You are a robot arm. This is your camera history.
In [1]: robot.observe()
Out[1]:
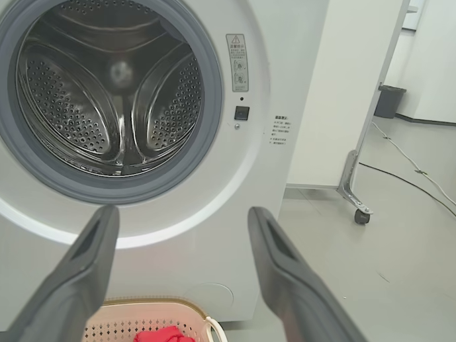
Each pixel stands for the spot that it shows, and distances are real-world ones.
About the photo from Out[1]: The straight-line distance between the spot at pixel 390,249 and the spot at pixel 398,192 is 58.2 centimetres.
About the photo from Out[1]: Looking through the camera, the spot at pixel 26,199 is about 48.6 centimetres away.
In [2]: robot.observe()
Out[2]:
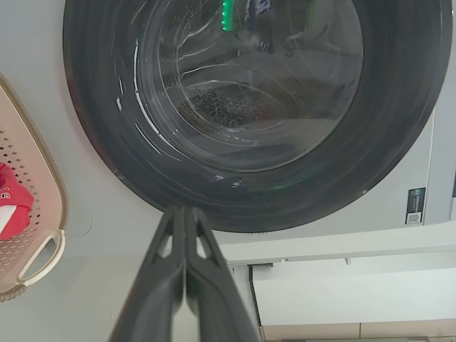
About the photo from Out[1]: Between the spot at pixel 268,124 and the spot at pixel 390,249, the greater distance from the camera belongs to the spot at pixel 390,249.
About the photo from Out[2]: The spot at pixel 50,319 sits 61.6 centimetres from the camera.
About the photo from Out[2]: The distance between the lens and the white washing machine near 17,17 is 43.1 centimetres.
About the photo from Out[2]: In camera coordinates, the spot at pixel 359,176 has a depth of 47.5 centimetres.
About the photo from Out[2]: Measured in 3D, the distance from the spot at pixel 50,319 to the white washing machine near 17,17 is 56.2 centimetres.
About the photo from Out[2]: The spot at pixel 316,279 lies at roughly 341.9 centimetres from the camera.
